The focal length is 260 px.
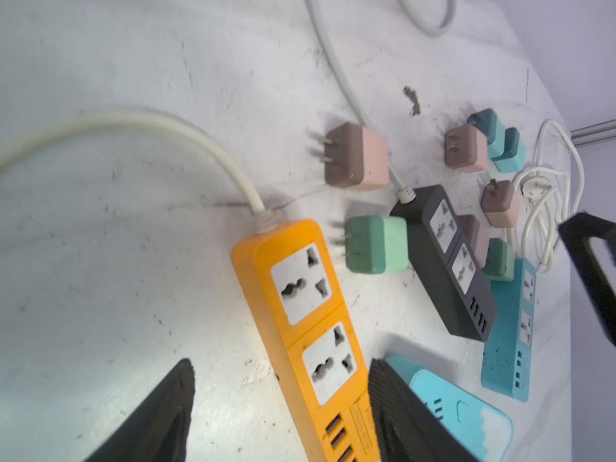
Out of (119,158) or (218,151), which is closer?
(119,158)

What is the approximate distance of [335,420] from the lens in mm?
160

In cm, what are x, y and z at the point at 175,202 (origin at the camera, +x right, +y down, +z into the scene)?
(-7.4, -1.5, 13.9)

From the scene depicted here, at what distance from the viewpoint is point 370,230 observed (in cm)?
19.8

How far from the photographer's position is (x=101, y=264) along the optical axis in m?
0.118

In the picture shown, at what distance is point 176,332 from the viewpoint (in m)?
0.136

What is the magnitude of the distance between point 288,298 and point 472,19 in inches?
18.13

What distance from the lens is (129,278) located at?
12.5cm

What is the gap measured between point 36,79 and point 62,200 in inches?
2.04

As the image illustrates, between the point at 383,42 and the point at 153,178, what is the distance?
247 mm

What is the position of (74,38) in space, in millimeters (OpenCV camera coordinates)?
(-113, -88, 115)

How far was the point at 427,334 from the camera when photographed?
274 mm

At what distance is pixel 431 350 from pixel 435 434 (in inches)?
9.50

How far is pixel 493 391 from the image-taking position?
352 millimetres

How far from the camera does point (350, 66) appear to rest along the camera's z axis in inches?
8.99

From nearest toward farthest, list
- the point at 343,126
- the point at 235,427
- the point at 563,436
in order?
1. the point at 235,427
2. the point at 343,126
3. the point at 563,436

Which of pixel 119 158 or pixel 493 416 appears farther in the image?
pixel 493 416

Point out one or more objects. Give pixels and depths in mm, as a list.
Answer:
- mint-green cube plug [375, 245]: 198 mm
